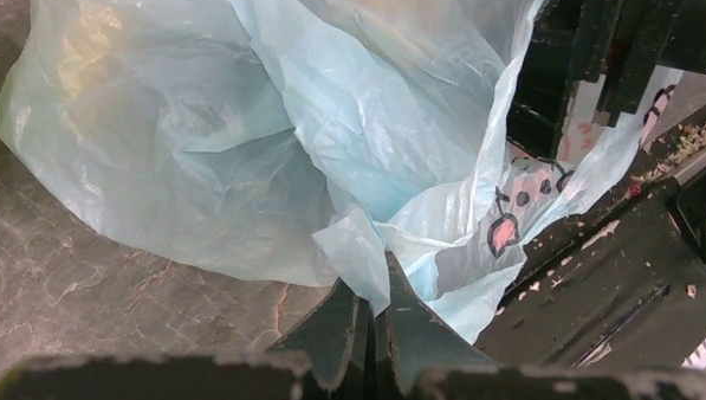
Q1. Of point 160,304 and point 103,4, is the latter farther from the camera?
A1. No.

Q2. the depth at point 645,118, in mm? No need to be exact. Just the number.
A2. 215

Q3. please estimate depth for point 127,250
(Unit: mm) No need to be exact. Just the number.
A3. 264

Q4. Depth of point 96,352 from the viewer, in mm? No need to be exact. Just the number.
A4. 250

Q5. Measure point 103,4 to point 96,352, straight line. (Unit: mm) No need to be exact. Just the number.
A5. 159

